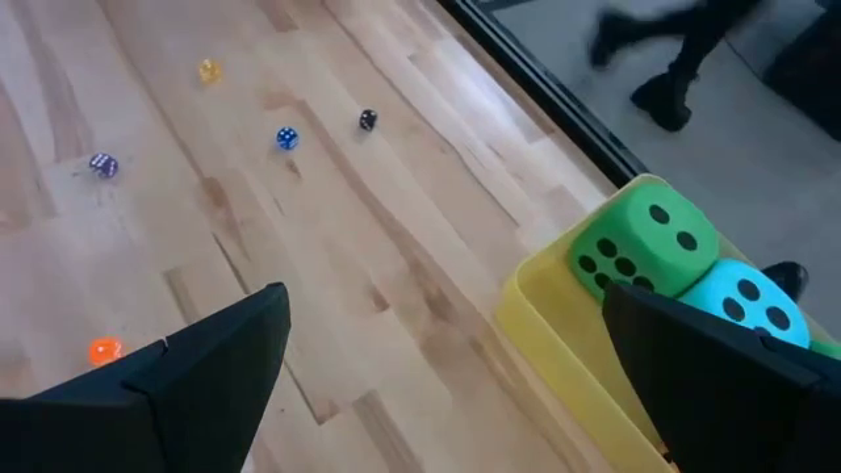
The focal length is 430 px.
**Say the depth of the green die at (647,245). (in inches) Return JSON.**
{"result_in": 12.1}

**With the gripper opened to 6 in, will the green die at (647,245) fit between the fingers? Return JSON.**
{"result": true}

